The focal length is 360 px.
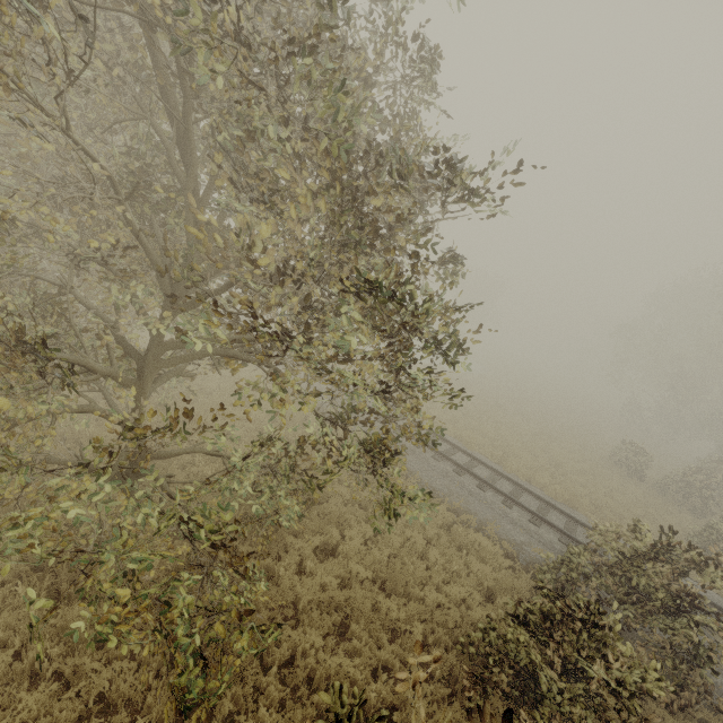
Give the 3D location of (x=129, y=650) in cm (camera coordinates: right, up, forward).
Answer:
(-370, -459, 575)

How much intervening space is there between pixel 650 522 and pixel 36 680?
21120mm

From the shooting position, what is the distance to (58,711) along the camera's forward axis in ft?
15.7

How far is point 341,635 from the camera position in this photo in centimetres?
723

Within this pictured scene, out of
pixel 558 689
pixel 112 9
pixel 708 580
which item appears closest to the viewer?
pixel 112 9

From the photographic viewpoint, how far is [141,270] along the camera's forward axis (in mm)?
6984

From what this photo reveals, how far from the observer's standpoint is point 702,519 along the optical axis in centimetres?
1816

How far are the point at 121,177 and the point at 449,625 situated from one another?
10275mm

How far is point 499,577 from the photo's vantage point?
30.3 feet

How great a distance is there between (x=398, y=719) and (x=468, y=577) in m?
4.12

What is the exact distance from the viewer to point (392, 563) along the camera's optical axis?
366 inches

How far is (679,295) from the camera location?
112 feet

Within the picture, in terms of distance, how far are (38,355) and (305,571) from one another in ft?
22.7

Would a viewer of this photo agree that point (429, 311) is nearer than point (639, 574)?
Yes

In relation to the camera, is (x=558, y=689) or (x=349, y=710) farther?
(x=558, y=689)

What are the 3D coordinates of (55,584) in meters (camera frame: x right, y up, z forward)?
(-5.32, -3.89, 6.30)

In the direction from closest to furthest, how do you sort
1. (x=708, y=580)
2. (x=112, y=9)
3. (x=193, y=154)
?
(x=112, y=9), (x=193, y=154), (x=708, y=580)

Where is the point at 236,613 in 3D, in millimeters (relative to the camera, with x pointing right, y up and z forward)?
(-1300, -2630, 3766)

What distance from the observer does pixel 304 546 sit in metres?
8.68

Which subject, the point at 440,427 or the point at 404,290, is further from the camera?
the point at 440,427

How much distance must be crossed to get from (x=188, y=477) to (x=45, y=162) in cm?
761

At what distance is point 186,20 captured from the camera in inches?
139
